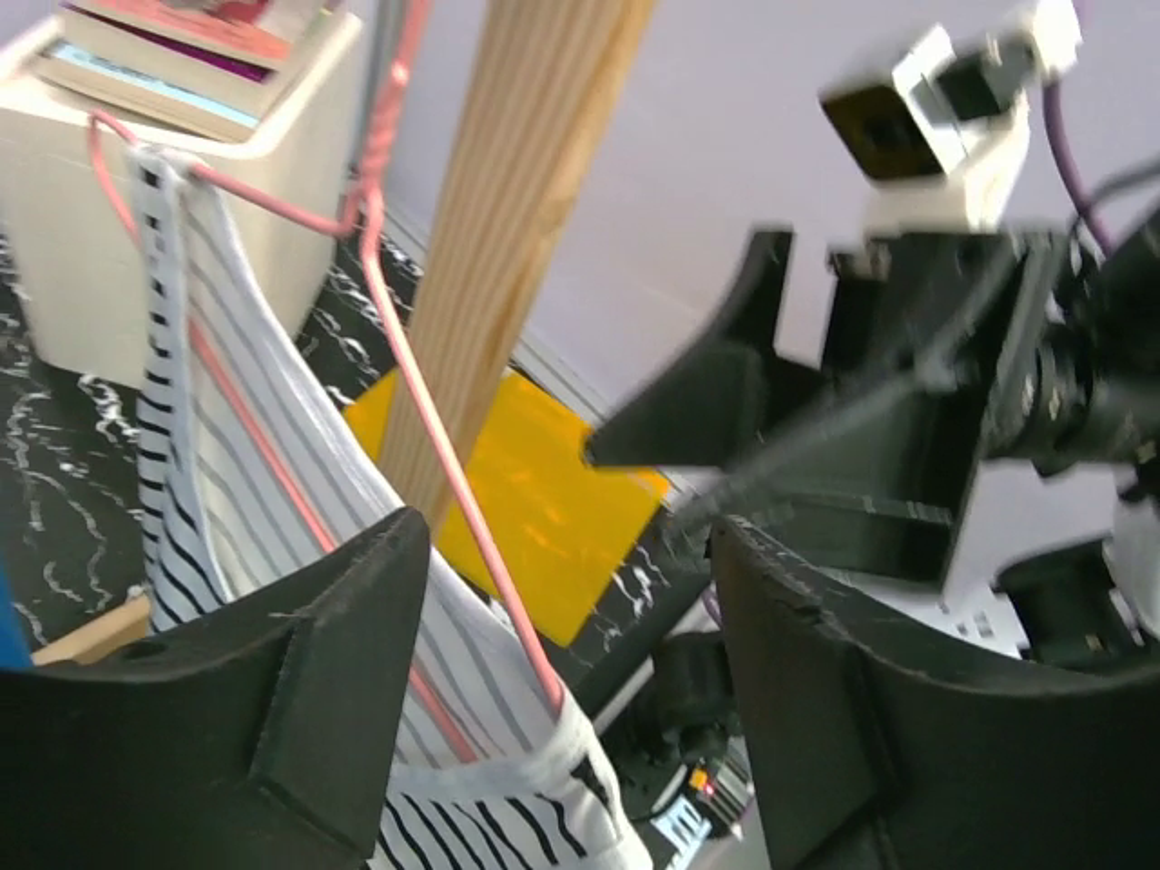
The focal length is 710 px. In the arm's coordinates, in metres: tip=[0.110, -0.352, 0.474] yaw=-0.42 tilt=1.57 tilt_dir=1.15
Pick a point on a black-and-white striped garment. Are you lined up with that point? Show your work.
Black-and-white striped garment: pixel (537, 802)
Going straight down, the gripper lands at: (488, 652)
Gap right in the image ≈ 0.025 m
Gap up in the image ≈ -0.031 m
Image right, in the arm's axes = (cos(yaw), sin(yaw)) = (cos(-0.42), sin(-0.42)) = (0.913, -0.408)
Image up, in the arm's axes = (-sin(yaw), cos(yaw)) = (0.408, 0.913)
Move = gap right × image right + gap up × image up = 0.025 × (0.913, -0.408) + (-0.031) × (0.408, 0.913) = (0.010, -0.039) m
Goal = tip + move = (0.110, -0.352) + (0.010, -0.039) = (0.120, -0.391) m
Distance to move = √(0.010² + (-0.039)²) = 0.040 m
Lined up (within 0.02 m)? 0.040 ≥ 0.02, so no
